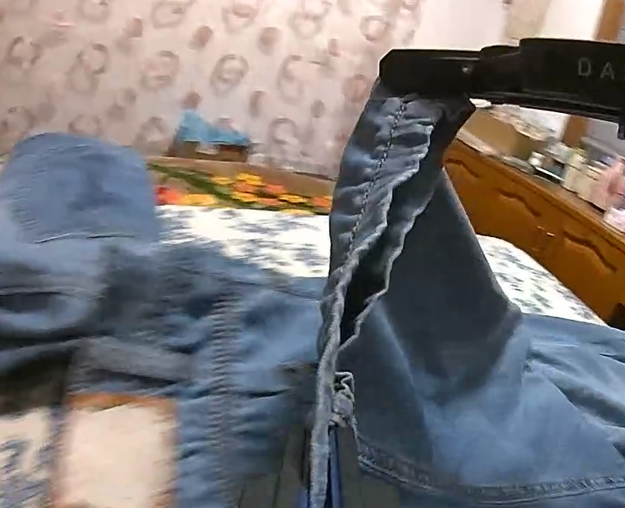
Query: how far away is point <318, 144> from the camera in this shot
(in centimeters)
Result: around 230.1 centimeters
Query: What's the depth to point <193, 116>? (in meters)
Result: around 2.034 meters
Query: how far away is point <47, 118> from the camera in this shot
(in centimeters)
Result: around 177.1 centimeters
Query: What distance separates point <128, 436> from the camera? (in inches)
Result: around 7.0 inches
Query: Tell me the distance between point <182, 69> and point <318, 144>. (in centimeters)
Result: around 76.9 centimeters
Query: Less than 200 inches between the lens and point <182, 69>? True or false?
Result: true
